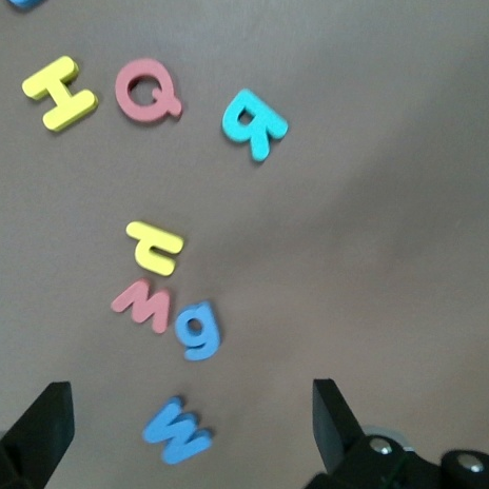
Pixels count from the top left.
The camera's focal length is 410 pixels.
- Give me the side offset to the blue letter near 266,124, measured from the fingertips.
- About 37 mm right.
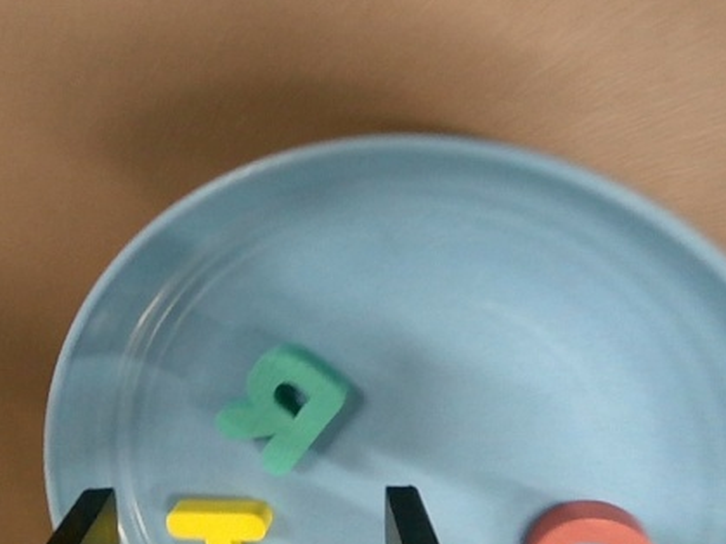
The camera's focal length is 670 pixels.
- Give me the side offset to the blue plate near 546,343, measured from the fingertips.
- About 75 mm right.
